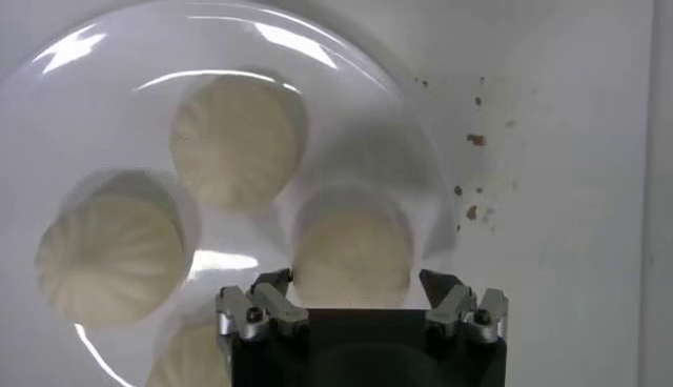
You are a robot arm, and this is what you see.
Q: For this photo, is point [159, 231] or point [607, 36] closer to the camera?
A) point [159, 231]
B) point [607, 36]
A: A) point [159, 231]
Q: Estimate how far from the lens point [260, 118] is.
A) 221 mm
B) 67 mm
C) 122 mm
D) 399 mm
A: A) 221 mm
Q: Tell me the distance between the camera and point [87, 39].
A) 421 mm
B) 98 mm
C) 203 mm
D) 873 mm
A: C) 203 mm
Q: Depth estimate for point [277, 237], please.
A) 126 mm
B) 241 mm
A: B) 241 mm
Q: Find the distance between point [166, 266] and the camera.
A) 211 mm
B) 318 mm
A: A) 211 mm
Q: From the camera, how far is point [39, 298]?
A) 101 mm
B) 219 mm
C) 476 mm
A: B) 219 mm
